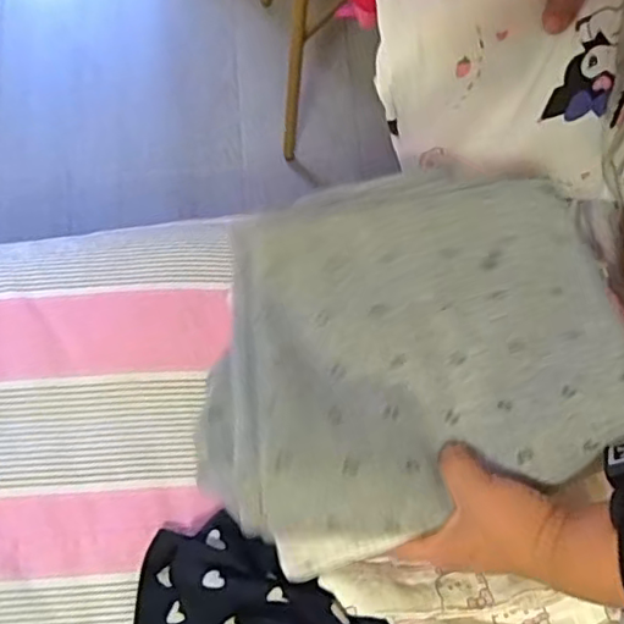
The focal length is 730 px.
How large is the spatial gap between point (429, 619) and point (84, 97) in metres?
1.114

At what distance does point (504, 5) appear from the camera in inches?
20.74

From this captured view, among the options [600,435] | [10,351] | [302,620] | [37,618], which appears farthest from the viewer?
[10,351]

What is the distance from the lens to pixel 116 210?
1220 mm

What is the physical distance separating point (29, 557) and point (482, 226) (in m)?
0.388

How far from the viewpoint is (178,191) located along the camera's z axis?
4.044 feet

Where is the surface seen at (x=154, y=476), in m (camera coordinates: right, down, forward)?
(-0.111, 0.120, 0.536)

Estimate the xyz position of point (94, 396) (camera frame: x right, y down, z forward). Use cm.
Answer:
(-15.8, 6.5, 56.3)

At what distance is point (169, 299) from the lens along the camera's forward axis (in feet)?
1.909

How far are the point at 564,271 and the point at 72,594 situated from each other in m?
0.400

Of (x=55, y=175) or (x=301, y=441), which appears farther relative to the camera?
(x=55, y=175)

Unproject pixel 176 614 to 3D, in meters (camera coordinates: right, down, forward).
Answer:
(-0.089, 0.203, 0.485)

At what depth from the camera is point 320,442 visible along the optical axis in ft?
1.403

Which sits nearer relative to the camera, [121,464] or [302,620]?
[302,620]

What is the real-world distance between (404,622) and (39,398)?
314 mm

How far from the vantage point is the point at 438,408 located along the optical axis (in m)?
0.458

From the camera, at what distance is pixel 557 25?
525 mm

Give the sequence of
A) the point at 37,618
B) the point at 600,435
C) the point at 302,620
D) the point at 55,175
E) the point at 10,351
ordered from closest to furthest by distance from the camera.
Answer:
the point at 600,435
the point at 302,620
the point at 37,618
the point at 10,351
the point at 55,175

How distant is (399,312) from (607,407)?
0.474 feet

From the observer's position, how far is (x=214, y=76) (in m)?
1.331

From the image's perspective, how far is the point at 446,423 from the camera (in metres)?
0.454

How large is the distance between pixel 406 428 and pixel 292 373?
3.17 inches

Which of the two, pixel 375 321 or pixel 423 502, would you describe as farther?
pixel 375 321
